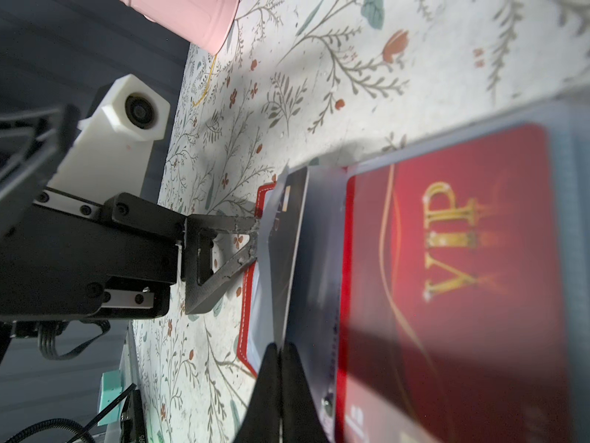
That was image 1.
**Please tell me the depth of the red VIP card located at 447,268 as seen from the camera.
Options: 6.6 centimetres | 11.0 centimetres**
6.6 centimetres

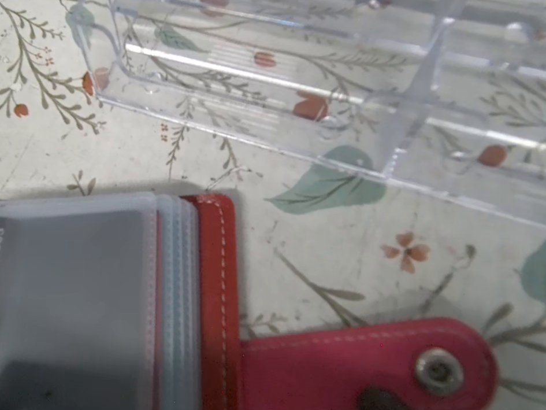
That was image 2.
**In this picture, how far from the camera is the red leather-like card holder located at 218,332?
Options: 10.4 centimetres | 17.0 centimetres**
10.4 centimetres

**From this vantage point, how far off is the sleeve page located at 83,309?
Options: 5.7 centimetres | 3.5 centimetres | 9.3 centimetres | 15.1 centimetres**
9.3 centimetres

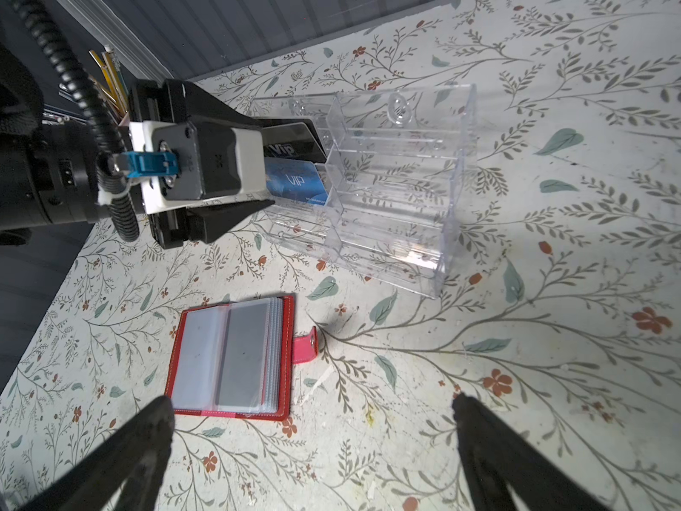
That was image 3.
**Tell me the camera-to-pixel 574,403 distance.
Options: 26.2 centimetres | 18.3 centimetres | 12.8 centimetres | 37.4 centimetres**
18.3 centimetres

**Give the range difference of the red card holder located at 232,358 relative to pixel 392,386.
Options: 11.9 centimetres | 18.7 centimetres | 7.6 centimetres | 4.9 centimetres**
4.9 centimetres

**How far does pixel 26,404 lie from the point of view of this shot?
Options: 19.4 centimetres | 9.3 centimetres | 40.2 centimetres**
40.2 centimetres

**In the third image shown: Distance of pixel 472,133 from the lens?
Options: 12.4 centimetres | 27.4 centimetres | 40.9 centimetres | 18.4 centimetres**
27.4 centimetres

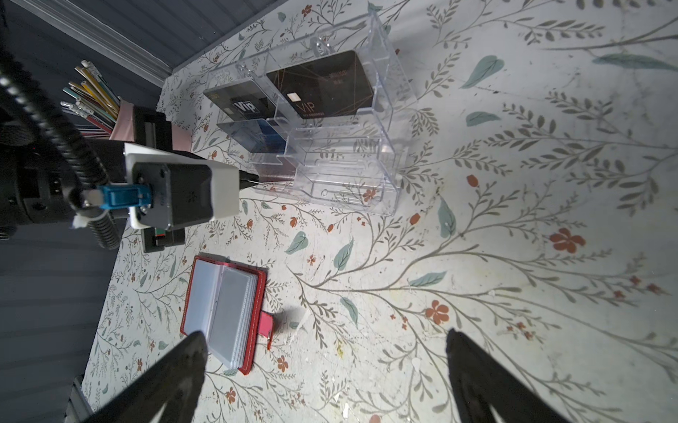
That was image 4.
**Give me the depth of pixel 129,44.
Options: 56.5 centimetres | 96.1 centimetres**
56.5 centimetres

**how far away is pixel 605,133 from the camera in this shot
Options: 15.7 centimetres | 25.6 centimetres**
15.7 centimetres

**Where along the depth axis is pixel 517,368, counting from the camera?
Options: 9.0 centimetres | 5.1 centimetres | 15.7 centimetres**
15.7 centimetres

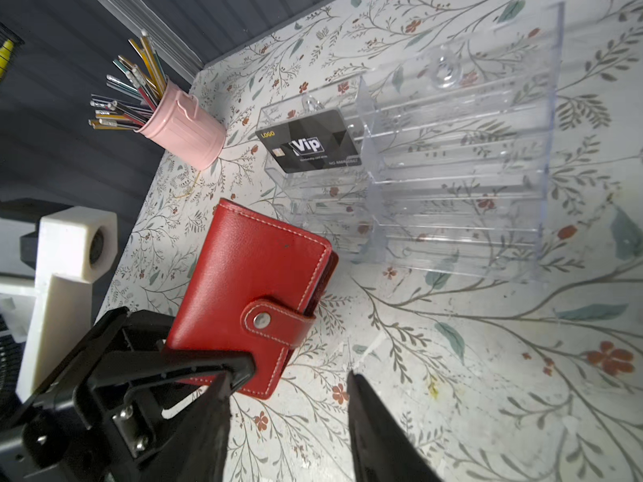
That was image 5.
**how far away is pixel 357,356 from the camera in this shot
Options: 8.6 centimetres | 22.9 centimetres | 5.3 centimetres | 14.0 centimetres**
22.9 centimetres

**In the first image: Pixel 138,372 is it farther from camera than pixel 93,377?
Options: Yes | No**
No

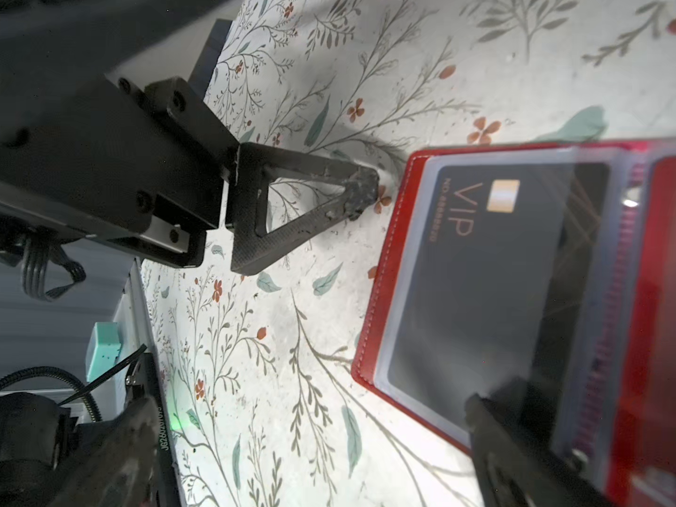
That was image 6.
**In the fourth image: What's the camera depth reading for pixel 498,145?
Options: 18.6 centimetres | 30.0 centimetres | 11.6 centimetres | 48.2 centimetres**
18.6 centimetres

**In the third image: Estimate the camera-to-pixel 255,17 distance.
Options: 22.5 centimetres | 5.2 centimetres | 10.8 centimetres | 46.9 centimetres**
46.9 centimetres

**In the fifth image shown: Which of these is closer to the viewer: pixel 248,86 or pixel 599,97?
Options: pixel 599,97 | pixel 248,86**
pixel 599,97

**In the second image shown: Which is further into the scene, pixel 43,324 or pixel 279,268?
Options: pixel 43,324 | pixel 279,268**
pixel 279,268

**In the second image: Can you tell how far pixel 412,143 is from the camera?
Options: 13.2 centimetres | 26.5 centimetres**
13.2 centimetres

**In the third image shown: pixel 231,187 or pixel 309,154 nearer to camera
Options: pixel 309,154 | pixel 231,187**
pixel 231,187

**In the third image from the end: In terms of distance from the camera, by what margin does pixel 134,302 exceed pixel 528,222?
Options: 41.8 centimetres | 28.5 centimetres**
28.5 centimetres

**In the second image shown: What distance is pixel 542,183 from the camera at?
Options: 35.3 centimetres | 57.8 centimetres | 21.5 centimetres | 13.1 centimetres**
13.1 centimetres

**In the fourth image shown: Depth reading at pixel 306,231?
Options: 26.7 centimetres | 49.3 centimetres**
26.7 centimetres

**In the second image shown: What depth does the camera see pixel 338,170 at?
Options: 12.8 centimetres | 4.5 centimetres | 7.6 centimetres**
12.8 centimetres

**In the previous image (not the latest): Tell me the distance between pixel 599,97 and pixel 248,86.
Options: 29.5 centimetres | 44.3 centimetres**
44.3 centimetres

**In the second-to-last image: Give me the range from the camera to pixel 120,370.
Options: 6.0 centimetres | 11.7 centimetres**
11.7 centimetres

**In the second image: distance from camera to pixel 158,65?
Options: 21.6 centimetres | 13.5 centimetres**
13.5 centimetres

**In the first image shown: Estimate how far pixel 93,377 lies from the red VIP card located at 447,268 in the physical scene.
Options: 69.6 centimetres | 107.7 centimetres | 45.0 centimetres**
69.6 centimetres

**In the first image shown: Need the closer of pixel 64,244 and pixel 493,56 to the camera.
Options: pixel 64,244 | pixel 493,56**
pixel 493,56

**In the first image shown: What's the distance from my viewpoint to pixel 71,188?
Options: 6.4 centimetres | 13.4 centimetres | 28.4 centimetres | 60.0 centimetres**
13.4 centimetres

